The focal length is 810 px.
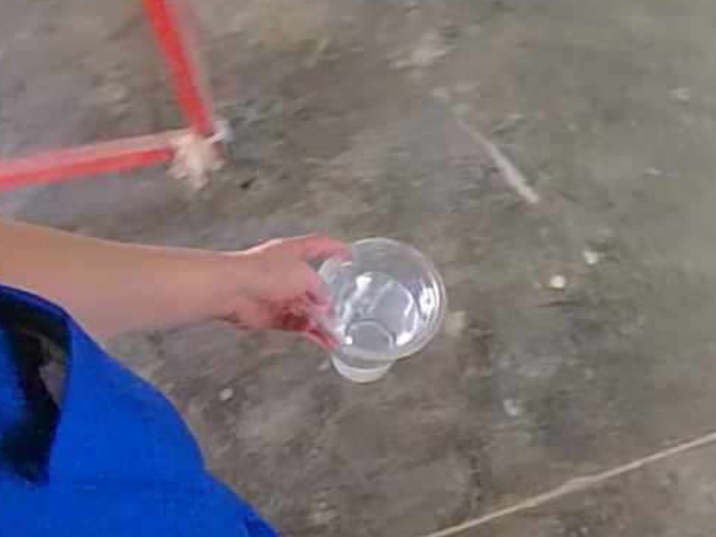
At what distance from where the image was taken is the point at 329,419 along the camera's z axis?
56.94 inches

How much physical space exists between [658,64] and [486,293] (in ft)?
2.34

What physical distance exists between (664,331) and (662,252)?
0.598ft

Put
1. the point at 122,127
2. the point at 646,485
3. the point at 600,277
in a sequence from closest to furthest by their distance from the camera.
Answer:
1. the point at 646,485
2. the point at 600,277
3. the point at 122,127

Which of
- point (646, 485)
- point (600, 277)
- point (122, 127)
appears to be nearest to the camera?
point (646, 485)

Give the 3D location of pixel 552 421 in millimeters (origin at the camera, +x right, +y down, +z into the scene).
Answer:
(349, 275, 1440)

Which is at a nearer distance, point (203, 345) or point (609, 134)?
point (203, 345)

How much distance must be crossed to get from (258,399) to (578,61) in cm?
103.3

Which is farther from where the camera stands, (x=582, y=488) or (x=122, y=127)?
(x=122, y=127)

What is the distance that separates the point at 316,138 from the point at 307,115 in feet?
0.22

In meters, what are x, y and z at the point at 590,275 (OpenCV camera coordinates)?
(0.455, 0.014, 1.580)

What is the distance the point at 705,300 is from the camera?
155.5 cm

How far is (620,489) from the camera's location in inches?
54.09

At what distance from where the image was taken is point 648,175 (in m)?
1.70

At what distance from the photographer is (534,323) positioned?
1.54 m

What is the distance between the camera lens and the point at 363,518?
1363mm

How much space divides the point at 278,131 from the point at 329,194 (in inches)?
7.95

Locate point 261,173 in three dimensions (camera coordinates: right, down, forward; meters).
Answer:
(-0.196, -0.191, 1.664)

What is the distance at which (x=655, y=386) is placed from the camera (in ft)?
4.77

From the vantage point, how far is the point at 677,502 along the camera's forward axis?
1.36 meters

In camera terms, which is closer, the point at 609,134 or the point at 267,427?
the point at 267,427

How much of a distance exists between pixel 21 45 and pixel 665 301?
143.1cm

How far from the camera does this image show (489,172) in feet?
5.56
